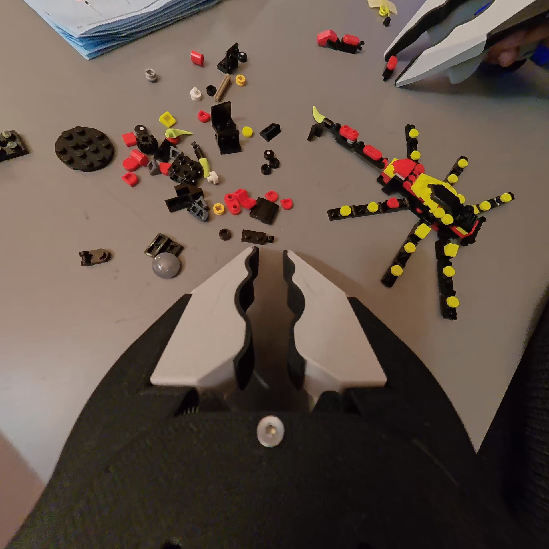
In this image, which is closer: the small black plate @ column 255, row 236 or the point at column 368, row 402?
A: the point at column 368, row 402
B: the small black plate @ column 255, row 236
A
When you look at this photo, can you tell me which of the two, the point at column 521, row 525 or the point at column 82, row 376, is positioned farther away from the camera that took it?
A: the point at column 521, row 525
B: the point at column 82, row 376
A
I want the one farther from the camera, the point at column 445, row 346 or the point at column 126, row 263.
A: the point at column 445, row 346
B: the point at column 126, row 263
A
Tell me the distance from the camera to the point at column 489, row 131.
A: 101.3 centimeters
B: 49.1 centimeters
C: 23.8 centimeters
C
